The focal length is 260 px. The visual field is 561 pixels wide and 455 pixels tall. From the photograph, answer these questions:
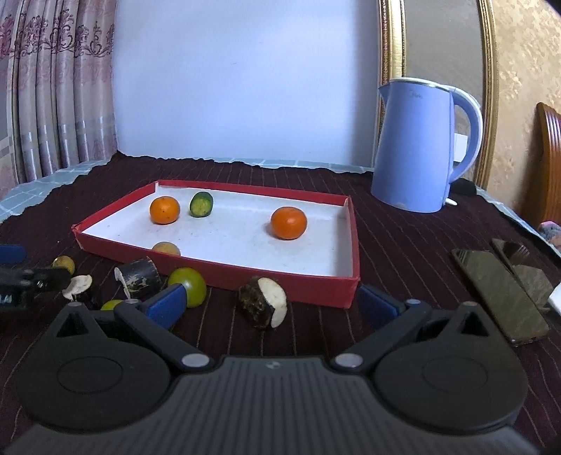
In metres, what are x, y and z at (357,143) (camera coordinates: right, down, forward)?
(0.291, -0.269, 0.830)

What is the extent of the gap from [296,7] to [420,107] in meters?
0.668

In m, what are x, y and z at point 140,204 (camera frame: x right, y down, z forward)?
(-0.203, -0.028, 0.367)

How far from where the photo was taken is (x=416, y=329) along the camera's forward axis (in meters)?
0.069

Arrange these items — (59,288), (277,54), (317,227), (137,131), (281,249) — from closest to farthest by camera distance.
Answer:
(59,288) → (281,249) → (317,227) → (277,54) → (137,131)

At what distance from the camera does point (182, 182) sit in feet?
1.299

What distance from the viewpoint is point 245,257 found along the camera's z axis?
268 mm

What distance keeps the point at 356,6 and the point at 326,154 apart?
56.4 cm

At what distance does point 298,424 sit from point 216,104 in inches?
40.16

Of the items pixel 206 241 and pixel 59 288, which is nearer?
pixel 59 288

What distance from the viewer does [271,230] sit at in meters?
0.321

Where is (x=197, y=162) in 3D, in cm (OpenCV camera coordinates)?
(-19.3, -15.5, 65.0)

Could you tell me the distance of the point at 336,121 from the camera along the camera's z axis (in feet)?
2.690

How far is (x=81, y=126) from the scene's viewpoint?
918mm

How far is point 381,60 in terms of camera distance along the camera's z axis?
61.0 centimetres

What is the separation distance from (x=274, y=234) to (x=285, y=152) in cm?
66.4

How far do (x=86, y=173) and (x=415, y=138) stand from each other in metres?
0.826

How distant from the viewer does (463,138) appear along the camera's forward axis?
606 millimetres

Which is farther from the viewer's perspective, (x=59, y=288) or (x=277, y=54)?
(x=277, y=54)

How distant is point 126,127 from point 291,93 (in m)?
0.809

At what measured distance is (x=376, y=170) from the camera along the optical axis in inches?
17.80

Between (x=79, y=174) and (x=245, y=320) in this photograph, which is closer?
(x=245, y=320)

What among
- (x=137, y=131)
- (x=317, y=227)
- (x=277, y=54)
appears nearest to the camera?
(x=317, y=227)
